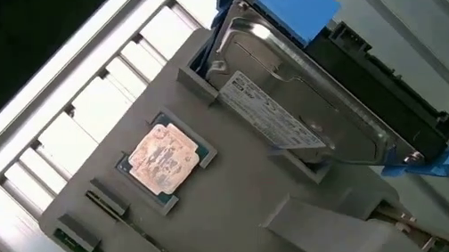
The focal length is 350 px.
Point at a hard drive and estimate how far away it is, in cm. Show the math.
Pixel: (324, 105)
Edges: (226, 14), (398, 163)
Size in the image = sqrt((398 - 226)**2 + (163 - 14)**2) = 228 px
Actual size ~ 9.7 cm
Depth = focal length * actual size / size in the image = 350 * 9.7 / 228 = 14.9 cm
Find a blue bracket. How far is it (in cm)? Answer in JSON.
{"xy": [447, 163], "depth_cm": 12.6}
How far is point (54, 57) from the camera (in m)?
0.282
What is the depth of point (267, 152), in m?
0.276
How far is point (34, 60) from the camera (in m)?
1.070
